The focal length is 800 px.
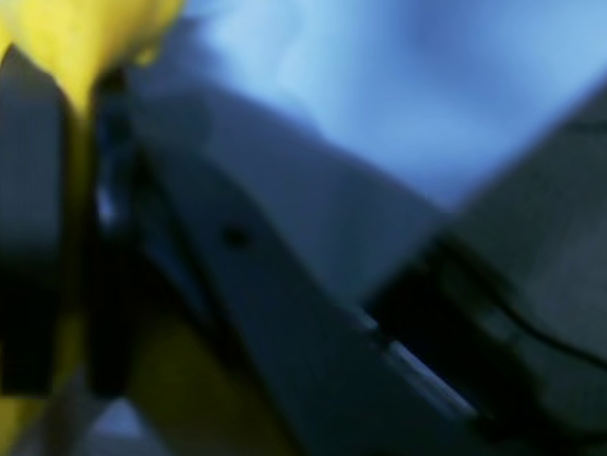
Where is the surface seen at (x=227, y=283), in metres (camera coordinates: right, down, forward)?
(-0.007, 0.005, 0.079)

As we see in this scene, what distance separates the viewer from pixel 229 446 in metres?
0.075

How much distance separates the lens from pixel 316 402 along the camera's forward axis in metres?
0.068

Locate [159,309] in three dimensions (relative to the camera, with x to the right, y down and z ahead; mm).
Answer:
(-15, 9, 86)

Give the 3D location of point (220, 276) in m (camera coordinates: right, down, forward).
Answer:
(-0.008, 0.005, 0.079)

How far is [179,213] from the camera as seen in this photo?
0.087m

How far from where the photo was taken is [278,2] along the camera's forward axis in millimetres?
141

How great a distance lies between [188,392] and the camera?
0.082 meters

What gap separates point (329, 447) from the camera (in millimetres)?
64

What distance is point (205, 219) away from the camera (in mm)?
87

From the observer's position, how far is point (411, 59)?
0.144m

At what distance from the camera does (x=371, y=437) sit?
0.066 m
